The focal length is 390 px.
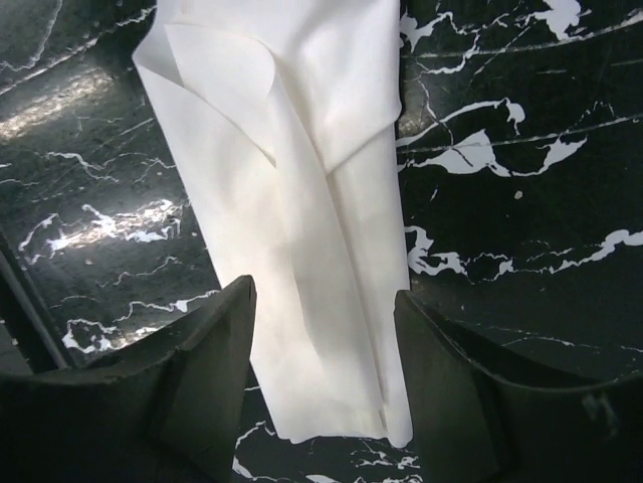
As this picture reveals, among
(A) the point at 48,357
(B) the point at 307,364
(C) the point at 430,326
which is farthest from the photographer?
(A) the point at 48,357

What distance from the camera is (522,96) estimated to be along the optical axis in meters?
0.13

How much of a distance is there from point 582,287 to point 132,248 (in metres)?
0.20

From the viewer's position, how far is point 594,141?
128mm

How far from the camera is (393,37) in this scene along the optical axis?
128mm

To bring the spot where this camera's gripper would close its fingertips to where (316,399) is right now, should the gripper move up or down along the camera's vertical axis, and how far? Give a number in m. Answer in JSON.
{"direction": "down", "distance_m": 0.057}

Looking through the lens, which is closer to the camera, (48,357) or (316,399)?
(316,399)

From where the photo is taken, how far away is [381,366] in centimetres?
17.7

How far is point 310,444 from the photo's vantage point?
0.705 ft

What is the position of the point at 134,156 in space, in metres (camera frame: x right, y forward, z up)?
(-0.089, 0.181, 0.041)

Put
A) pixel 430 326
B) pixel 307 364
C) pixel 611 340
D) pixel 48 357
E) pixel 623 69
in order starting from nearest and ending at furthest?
pixel 430 326 → pixel 623 69 → pixel 611 340 → pixel 307 364 → pixel 48 357

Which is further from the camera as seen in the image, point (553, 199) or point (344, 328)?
point (344, 328)

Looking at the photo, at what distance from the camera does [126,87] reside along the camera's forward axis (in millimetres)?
170

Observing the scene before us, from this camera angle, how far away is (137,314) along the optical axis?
0.714ft

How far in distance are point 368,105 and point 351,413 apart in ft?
0.46

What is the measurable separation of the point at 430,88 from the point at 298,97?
47mm

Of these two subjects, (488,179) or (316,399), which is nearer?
(488,179)

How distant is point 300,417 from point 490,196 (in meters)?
0.14

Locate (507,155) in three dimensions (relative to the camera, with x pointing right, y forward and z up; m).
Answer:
(0.064, 0.137, 0.032)

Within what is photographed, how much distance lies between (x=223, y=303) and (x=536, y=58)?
0.411 feet

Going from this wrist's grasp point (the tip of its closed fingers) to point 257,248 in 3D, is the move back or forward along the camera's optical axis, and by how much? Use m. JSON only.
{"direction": "forward", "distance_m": 0.021}

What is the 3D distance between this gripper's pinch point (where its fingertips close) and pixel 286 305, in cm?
3.3

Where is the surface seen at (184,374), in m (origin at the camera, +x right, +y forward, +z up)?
(-0.029, 0.081, -0.027)

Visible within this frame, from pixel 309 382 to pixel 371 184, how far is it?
102mm

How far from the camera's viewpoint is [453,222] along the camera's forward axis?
0.15m

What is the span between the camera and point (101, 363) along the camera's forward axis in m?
0.08

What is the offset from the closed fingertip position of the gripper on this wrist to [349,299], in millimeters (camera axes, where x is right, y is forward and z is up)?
(12, 15, -3)
